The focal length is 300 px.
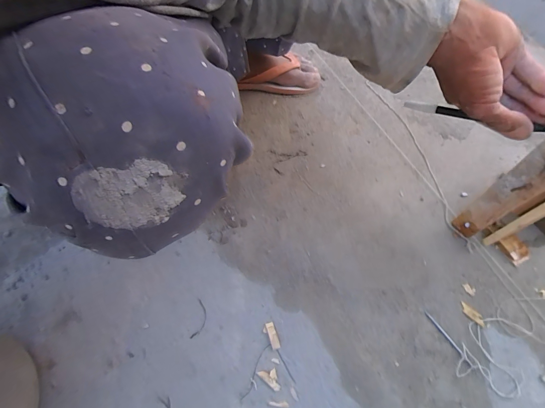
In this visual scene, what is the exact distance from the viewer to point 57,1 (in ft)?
0.42

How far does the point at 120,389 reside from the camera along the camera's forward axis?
351 millimetres

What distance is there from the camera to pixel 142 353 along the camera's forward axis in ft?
1.21

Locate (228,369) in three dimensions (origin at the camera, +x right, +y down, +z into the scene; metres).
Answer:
(-0.054, 0.202, 0.361)

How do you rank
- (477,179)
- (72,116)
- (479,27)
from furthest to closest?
(477,179) → (479,27) → (72,116)

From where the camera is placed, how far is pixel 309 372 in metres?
0.36

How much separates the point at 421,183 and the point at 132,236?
0.48m

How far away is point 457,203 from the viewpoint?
18.85 inches

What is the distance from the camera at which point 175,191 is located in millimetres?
131

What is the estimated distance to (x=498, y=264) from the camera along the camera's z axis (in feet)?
1.41

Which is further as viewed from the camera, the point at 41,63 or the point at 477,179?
the point at 477,179

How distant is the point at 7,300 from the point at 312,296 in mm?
409

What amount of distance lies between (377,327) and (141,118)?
1.252 ft

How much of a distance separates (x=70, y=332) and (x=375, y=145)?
1.779 ft

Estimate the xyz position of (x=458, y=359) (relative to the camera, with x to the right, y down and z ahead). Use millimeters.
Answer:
(231, 193, 367)

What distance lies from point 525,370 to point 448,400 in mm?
109

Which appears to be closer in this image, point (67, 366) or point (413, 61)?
point (413, 61)

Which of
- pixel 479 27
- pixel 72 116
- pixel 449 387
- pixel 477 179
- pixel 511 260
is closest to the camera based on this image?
pixel 72 116

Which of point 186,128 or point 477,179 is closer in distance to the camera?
point 186,128

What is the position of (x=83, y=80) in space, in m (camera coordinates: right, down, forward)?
(-0.069, -0.045, 0.108)

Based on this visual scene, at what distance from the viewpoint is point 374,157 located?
524 mm

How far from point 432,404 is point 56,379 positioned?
445 mm

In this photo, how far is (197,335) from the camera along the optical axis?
0.38 m
